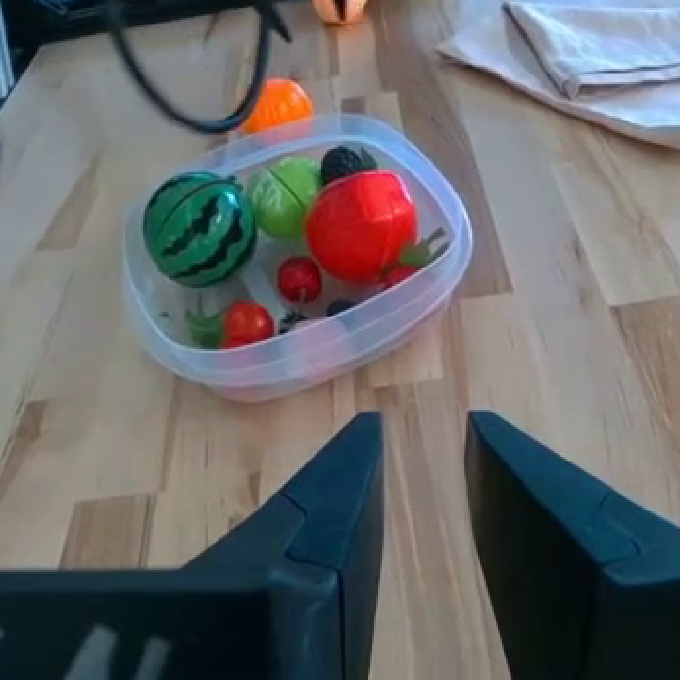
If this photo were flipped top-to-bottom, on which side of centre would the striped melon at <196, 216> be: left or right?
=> left
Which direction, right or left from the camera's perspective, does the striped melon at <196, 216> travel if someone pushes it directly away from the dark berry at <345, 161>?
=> left
